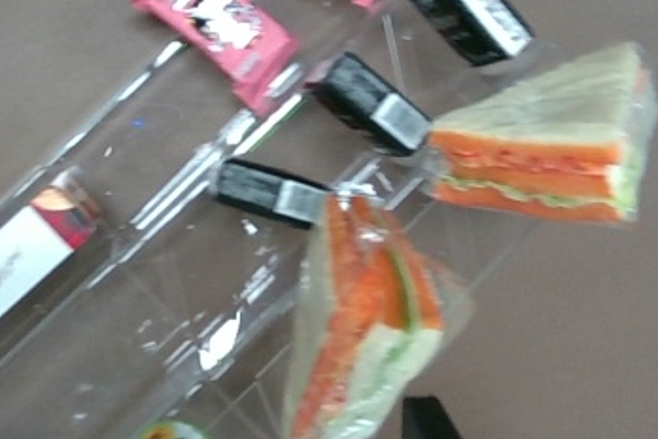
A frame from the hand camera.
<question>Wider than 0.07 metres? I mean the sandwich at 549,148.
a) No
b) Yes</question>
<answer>b</answer>
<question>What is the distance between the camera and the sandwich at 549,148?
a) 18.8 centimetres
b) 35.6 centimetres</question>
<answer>b</answer>
